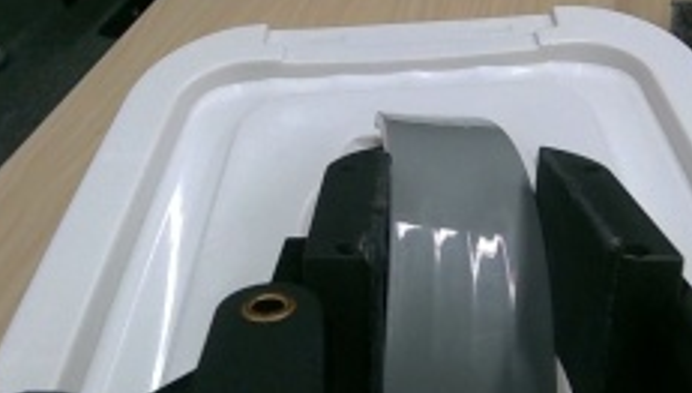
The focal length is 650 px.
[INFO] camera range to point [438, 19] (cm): 54.9
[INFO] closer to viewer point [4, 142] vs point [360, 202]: point [360, 202]
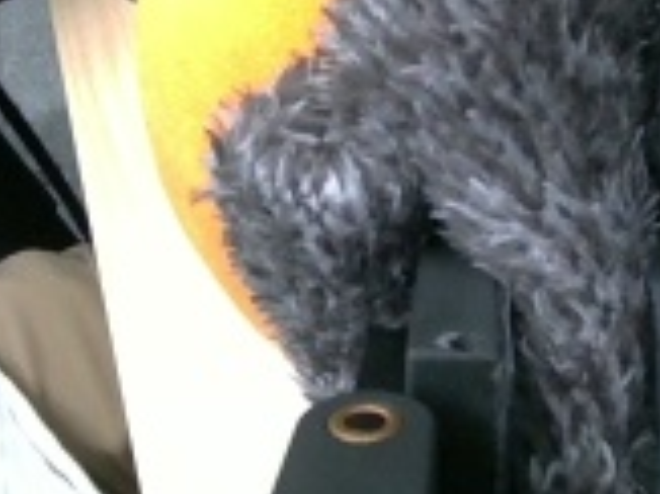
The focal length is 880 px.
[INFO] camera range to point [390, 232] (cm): 8.5
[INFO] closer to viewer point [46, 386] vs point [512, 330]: point [512, 330]
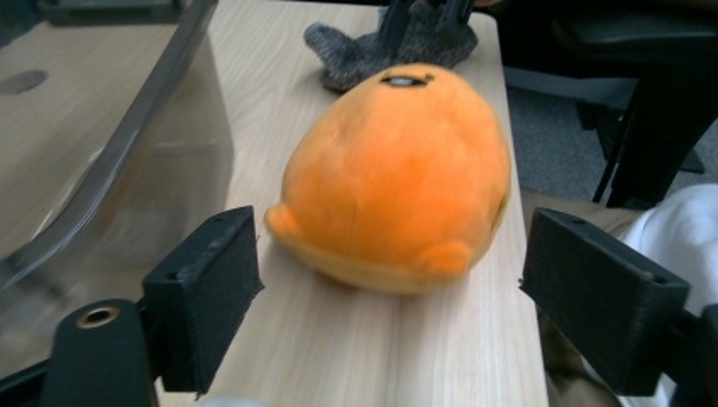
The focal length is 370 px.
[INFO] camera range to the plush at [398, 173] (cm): 17.1
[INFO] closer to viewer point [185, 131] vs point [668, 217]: point [185, 131]
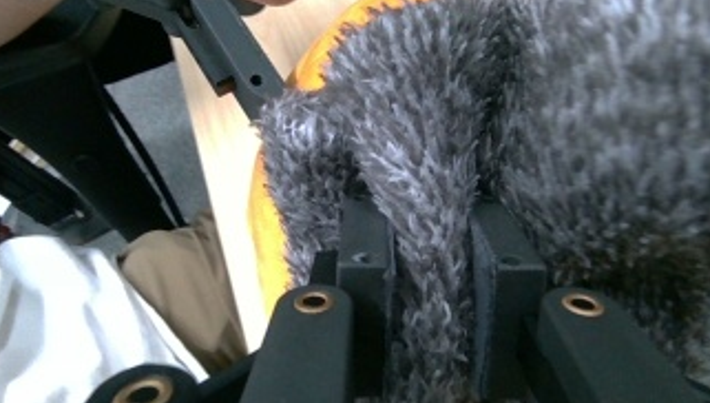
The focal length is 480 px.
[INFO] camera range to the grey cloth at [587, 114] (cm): 7.2
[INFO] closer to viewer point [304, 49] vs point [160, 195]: point [304, 49]
